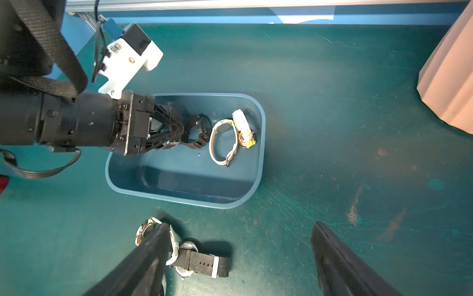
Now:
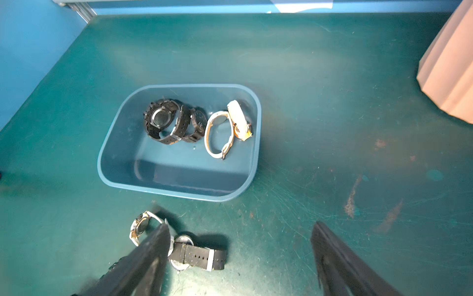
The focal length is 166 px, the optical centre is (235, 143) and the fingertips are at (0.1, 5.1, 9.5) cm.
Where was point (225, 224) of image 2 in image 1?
[229, 231]
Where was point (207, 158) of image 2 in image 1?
[211, 165]
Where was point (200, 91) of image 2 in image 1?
[205, 99]
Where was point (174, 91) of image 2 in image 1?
[180, 99]
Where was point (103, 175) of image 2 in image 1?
[111, 181]
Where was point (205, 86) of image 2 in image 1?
[209, 95]
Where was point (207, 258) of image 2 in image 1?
[211, 264]
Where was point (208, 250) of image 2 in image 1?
[213, 257]
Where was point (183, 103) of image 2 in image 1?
[188, 110]
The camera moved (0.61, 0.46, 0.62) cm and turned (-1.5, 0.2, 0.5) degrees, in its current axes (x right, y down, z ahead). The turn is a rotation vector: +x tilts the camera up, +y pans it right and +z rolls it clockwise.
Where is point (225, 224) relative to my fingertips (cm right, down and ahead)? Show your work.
Same point in image 1: (229, 231)
Lens distortion: small
Without the rotation = (229, 231) rotated by (1.5, -0.2, -0.5) degrees = (229, 226)
Parallax in x = 229 - 225 = 4 px, too small to triangulate
Estimated depth ≈ 25.1 cm
Right of the camera ≈ -1.5 cm
Down from the camera ≈ 11.5 cm
From the fingertips = (right, down, depth) - fingertips = (-1.5, 11.5, 25.1) - (0.1, 5.1, 9.5) = (-1.6, 6.4, 15.6) cm
Between the fingers? no
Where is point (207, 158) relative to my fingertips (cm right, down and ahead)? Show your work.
Same point in image 1: (211, 165)
Lens distortion: small
Without the rotation = (211, 165) rotated by (1.5, -0.2, -0.5) degrees = (211, 161)
Parallax in x = 211 - 207 = 4 px, too small to triangulate
Estimated depth ≈ 29.4 cm
Right of the camera = (x - centre x) * depth / focal length = (207 - 235) * 29.4 / 166 = -5.0 cm
Down from the camera = (y - centre y) * depth / focal length = (158 - 143) * 29.4 / 166 = 2.7 cm
From the fingertips = (right, down, depth) - fingertips = (-5.0, 2.7, 29.4) - (0.1, 5.1, 9.5) = (-5.1, -2.4, 19.9) cm
Between the fingers? no
